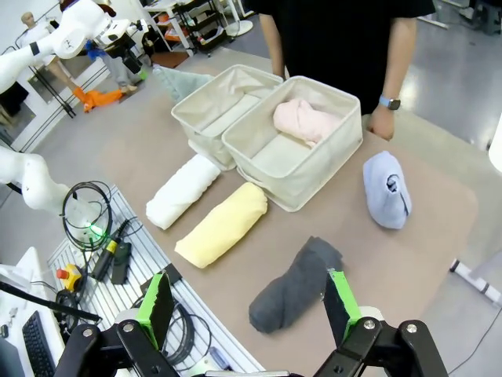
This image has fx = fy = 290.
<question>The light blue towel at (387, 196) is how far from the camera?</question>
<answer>The depth is 425 mm.</answer>
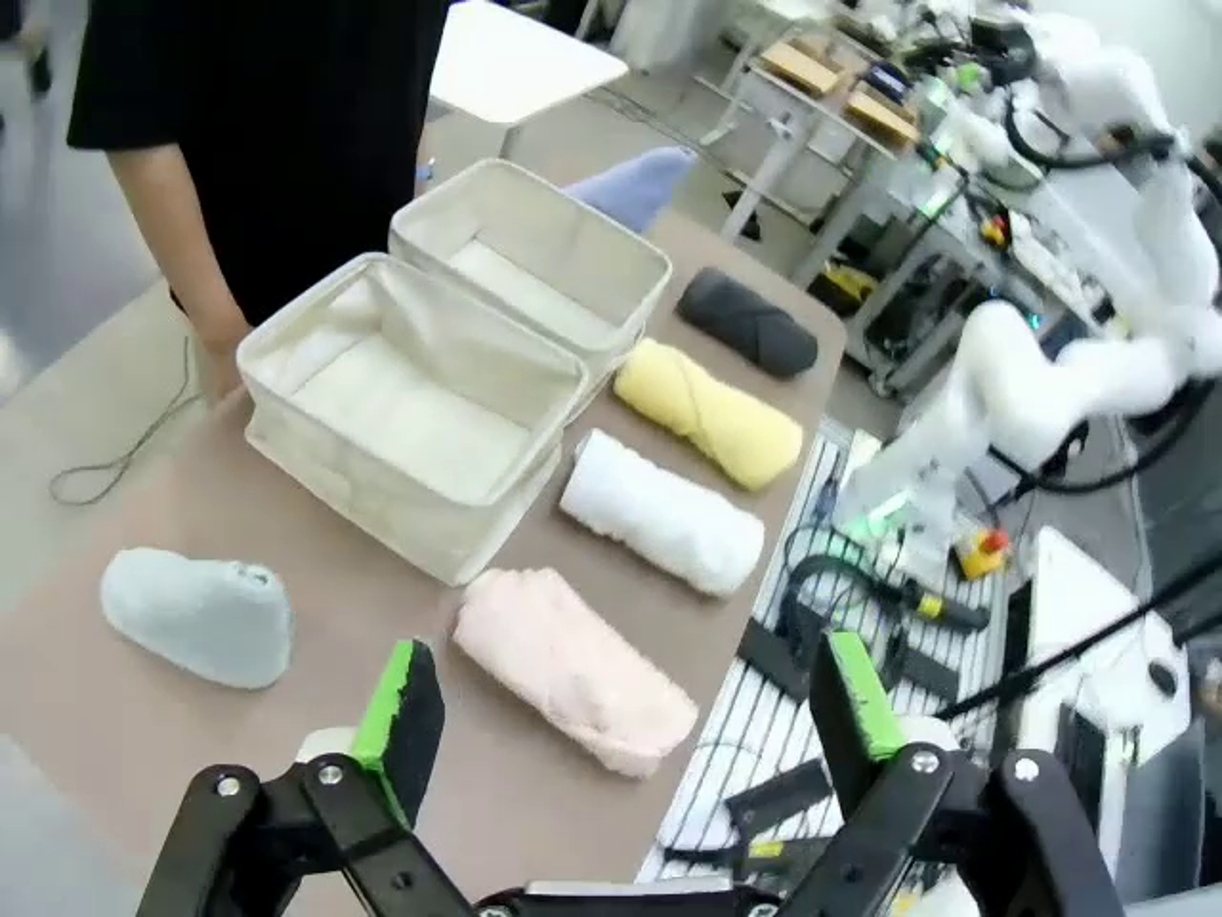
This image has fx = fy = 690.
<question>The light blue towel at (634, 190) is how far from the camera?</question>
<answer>The depth is 913 mm.</answer>
